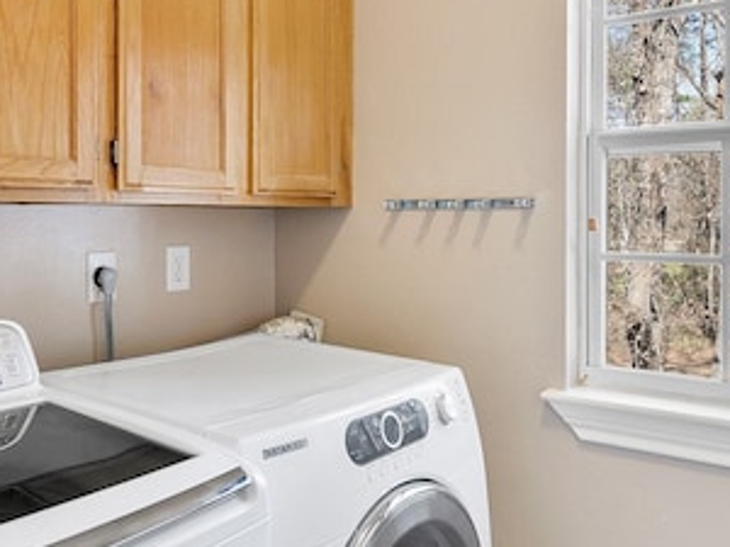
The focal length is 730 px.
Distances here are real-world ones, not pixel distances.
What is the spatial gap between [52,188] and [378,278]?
1.02 meters

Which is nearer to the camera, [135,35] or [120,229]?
[135,35]

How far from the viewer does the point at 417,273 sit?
205 centimetres

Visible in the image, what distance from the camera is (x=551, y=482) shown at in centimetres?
187

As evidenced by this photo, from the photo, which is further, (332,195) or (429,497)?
(332,195)

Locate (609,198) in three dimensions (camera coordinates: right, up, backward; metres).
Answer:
(0.61, 0.19, -1.86)

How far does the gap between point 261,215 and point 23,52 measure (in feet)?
3.59

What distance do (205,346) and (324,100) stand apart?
754 millimetres

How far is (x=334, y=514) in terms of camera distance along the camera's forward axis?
1.26 metres

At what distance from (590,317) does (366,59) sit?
0.94 meters

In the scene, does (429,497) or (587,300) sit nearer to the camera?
(429,497)

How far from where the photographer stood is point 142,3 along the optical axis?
1476 millimetres

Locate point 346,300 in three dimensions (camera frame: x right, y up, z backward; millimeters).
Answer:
(-60, -75, -2195)

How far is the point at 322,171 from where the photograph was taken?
2.03 m

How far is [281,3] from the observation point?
6.05ft

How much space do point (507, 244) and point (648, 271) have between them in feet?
1.11

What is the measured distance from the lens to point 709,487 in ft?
5.50

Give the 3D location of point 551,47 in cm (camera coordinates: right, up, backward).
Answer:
(45, 56, -178)

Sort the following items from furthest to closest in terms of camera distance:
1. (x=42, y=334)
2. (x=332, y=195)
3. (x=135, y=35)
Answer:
(x=332, y=195)
(x=42, y=334)
(x=135, y=35)

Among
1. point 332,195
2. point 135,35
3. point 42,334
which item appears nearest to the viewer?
point 135,35

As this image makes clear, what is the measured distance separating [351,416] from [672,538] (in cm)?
88

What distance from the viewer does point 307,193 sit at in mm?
1979

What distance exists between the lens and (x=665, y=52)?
1.77m
